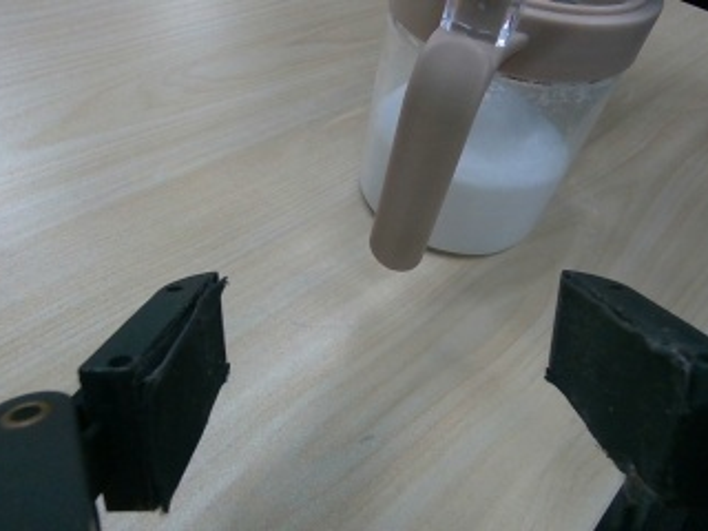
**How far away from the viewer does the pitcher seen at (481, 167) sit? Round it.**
0.16 m.

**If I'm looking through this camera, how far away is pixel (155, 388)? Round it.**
Roughly 0.07 m from the viewpoint.

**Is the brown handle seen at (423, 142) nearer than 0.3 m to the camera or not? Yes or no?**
yes

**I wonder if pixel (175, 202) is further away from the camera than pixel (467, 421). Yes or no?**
yes

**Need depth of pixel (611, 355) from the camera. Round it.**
Its depth is about 0.08 m.

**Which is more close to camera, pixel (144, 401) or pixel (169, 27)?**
Should be pixel (144, 401).

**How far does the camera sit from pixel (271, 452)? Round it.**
That's 0.13 m.

